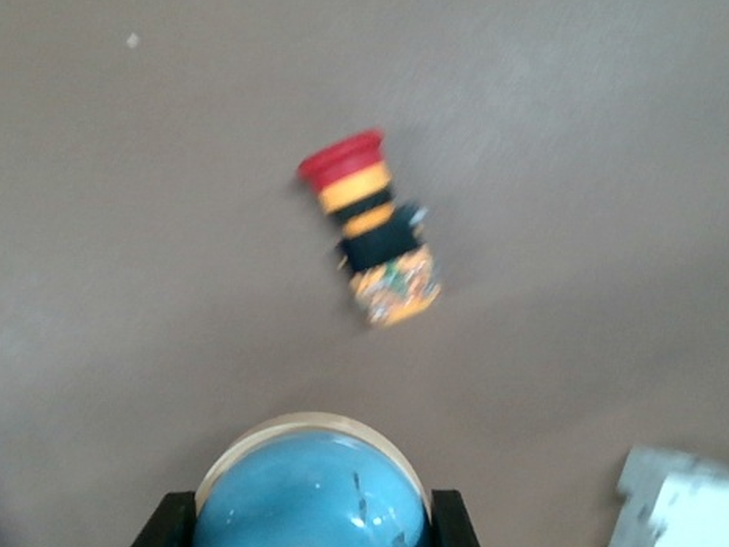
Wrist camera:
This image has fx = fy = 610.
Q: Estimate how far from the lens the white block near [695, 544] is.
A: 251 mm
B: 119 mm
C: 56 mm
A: A
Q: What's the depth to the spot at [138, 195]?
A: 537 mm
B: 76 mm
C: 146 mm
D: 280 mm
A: D
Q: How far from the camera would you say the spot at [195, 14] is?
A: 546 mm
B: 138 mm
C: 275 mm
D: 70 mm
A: C
